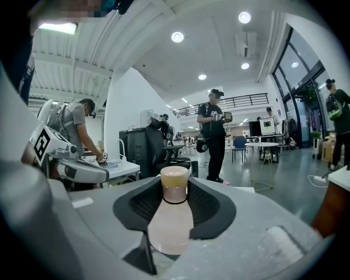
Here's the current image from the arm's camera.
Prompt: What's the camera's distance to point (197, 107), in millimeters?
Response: 6618

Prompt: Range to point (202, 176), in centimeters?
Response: 155.8

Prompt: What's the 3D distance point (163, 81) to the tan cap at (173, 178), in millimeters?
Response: 7045

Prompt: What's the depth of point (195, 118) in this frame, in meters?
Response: 6.143

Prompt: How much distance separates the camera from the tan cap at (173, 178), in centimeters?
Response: 9.4

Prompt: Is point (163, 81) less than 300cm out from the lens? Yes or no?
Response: no

